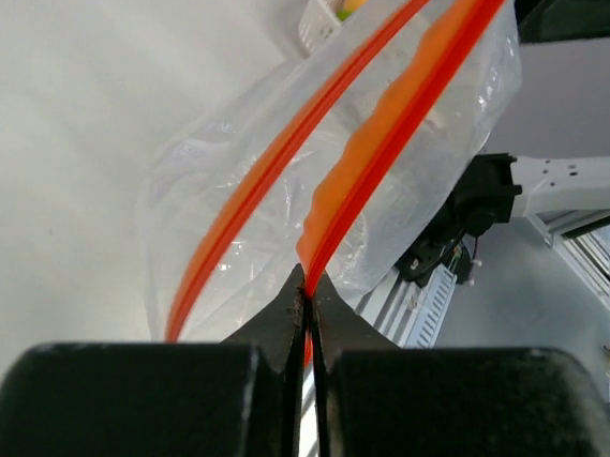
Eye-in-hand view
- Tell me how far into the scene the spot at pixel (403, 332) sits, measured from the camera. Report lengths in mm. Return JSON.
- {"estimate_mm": 512}
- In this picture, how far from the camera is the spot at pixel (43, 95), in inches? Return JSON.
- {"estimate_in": 15.2}
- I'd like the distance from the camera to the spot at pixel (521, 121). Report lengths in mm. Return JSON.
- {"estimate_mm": 741}
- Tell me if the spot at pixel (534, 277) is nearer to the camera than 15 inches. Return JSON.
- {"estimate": false}
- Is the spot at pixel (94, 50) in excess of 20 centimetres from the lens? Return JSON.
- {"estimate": true}
